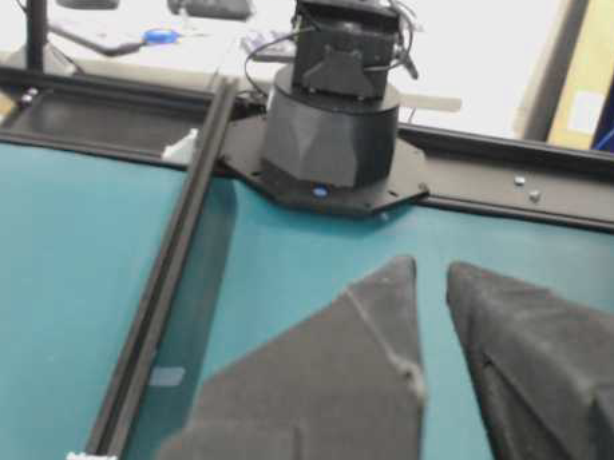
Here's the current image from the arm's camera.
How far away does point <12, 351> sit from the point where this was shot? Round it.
58 cm
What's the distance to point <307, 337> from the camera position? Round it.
10 cm
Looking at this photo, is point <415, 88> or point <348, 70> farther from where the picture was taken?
point <415, 88>
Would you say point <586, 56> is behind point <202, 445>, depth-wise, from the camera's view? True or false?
true
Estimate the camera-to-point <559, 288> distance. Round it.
75 cm
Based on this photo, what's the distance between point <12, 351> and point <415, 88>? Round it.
89 cm
